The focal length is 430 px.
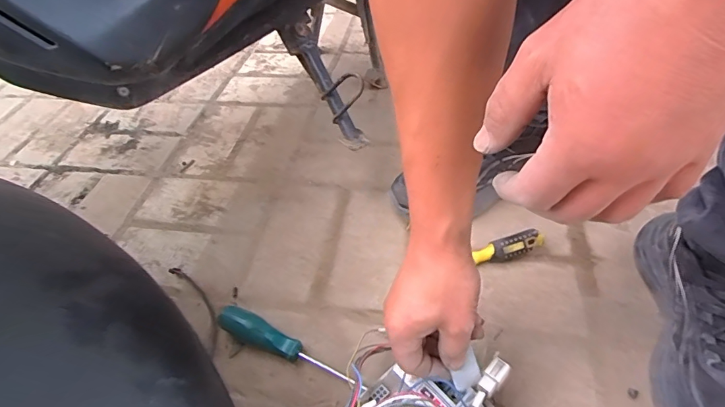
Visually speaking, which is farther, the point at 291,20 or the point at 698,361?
the point at 291,20

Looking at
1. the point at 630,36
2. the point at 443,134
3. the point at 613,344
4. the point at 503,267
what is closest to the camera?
the point at 630,36

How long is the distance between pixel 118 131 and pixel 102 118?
5.9cm

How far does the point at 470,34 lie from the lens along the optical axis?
245 millimetres

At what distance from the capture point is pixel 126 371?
0.879ft

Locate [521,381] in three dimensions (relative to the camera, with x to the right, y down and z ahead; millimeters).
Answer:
(150, 168, 407)

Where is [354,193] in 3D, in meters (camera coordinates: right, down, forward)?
(-0.011, -0.013, 0.598)

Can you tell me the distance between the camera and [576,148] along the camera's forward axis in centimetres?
17.8

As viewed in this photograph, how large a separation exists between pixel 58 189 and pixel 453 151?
0.632 m

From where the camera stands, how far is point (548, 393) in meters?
0.397

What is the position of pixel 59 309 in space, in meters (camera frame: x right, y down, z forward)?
(-0.187, 0.065, 0.266)

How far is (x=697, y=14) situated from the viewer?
15.0 centimetres

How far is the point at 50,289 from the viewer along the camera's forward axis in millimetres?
268

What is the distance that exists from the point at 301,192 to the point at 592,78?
480mm

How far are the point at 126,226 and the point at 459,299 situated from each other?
48.0 centimetres

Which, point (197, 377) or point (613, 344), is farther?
point (613, 344)

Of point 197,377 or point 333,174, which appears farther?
point 333,174

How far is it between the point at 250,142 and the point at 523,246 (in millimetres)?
440

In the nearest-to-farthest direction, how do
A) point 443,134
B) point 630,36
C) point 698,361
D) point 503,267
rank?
1. point 630,36
2. point 443,134
3. point 698,361
4. point 503,267

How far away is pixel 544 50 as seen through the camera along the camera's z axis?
18.1 centimetres

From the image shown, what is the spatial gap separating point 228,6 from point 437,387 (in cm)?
44.4

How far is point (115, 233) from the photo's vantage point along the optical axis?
0.578 metres

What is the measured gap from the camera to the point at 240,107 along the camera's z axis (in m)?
0.773
